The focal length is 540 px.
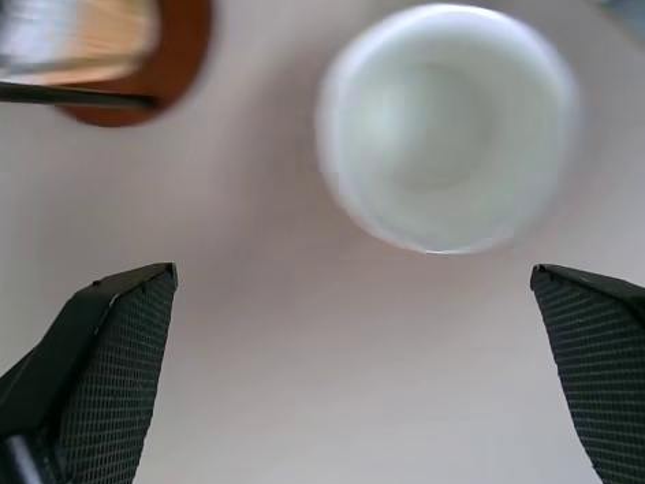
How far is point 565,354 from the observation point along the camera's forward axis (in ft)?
0.321

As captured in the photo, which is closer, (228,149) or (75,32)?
(75,32)

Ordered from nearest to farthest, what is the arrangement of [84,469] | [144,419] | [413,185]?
[84,469]
[144,419]
[413,185]

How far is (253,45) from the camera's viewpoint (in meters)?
0.249

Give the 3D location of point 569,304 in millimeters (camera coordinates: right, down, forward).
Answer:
(43, 11, 96)

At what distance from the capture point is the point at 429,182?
24.1cm

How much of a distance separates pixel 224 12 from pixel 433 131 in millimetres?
111

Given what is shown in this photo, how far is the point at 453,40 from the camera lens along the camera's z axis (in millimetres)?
183

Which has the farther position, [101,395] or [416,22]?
[416,22]

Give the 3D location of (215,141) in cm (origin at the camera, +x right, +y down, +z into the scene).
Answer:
(-5.2, -4.9, 26.1)

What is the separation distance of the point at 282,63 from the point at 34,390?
21.4cm

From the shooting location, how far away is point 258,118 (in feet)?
0.839

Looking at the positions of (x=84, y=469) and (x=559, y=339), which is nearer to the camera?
(x=84, y=469)

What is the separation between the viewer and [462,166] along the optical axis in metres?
0.237

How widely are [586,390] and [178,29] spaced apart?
22.6 centimetres

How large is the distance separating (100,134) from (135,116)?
0.022m

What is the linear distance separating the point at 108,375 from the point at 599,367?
7.4 centimetres

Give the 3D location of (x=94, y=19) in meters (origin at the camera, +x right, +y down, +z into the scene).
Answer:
(-0.083, -0.081, 0.190)

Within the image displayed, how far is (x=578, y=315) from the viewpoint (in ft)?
0.302

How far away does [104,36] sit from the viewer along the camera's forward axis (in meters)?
0.202

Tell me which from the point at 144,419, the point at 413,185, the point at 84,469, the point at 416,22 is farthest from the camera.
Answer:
the point at 413,185

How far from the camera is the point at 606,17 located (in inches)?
9.22

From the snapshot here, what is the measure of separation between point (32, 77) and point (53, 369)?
0.479 ft
